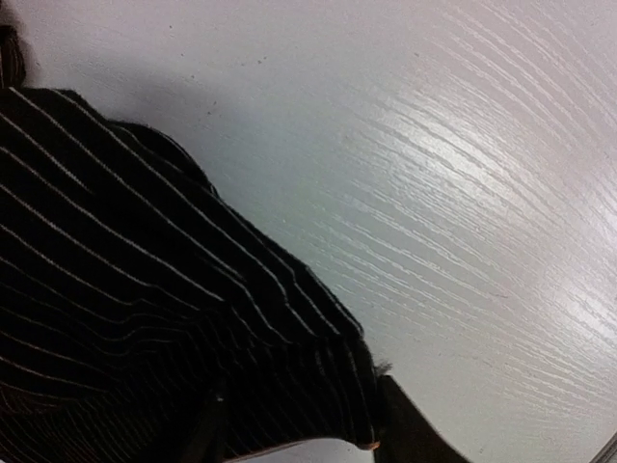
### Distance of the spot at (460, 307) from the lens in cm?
~8.7 centimeters

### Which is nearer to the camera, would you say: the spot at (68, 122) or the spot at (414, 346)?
the spot at (68, 122)

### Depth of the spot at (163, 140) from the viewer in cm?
~7.7 centimeters

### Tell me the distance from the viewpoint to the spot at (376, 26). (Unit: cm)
~7.0 centimeters

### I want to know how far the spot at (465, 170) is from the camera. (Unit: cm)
~7.8 centimeters

